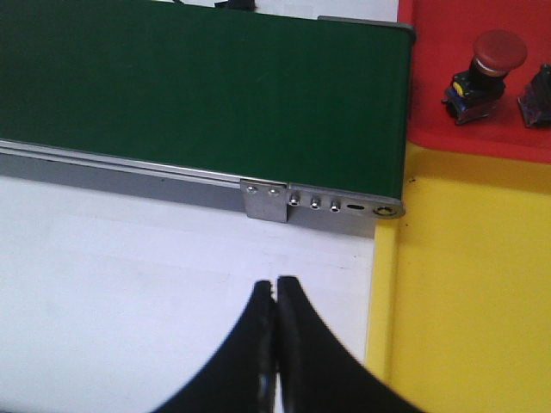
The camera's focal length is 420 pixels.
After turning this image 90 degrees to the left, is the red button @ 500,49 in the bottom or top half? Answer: top
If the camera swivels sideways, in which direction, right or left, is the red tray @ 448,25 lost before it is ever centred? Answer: left
